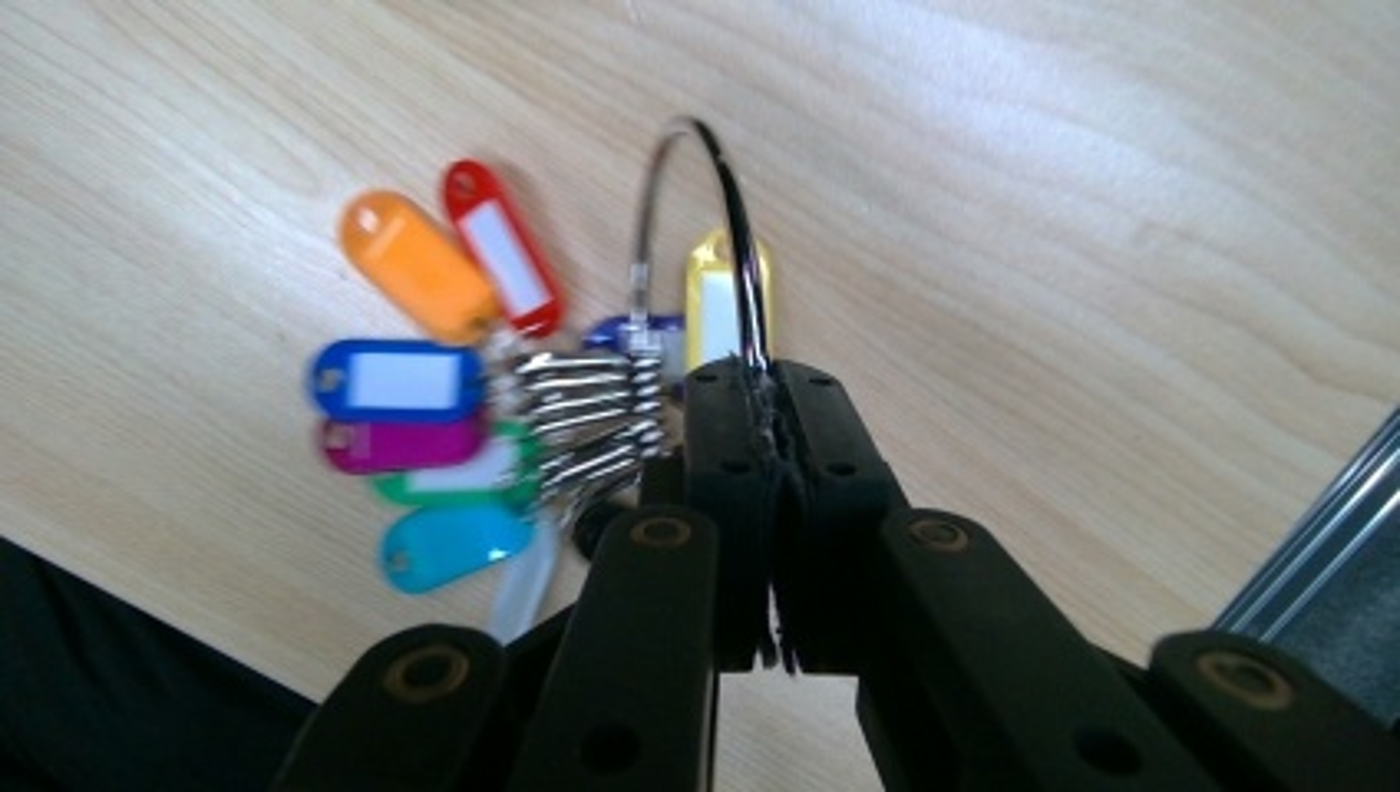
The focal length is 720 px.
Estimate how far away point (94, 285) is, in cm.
19.0
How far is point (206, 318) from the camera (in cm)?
19.1
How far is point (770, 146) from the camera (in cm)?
18.3
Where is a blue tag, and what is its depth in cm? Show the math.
Location: (450, 539)
Opposite edges: (439, 509), (467, 572)
Size in the image = sqrt((467 - 439)^2 + (572 - 509)^2) = 69 px
Physical size ≈ 1.9 cm
Distance from the camera = focal length * physical size / size in the image = 720 * 1.9 / 69 = 19.8 cm
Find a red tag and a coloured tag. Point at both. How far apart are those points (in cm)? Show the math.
Red tag: at (496, 239), depth ≈ 17.8 cm
Coloured tag: at (394, 245), depth ≈ 17.5 cm
Offset in the image plane ≈ 2.4 cm
Depth offset = 17.8 - 17.5 = 0.3 cm
Distance = sqrt(offset in the image plane^2 + depth offset^2) = sqrt(2.4^2 + 0.3^2) = 2.4 cm
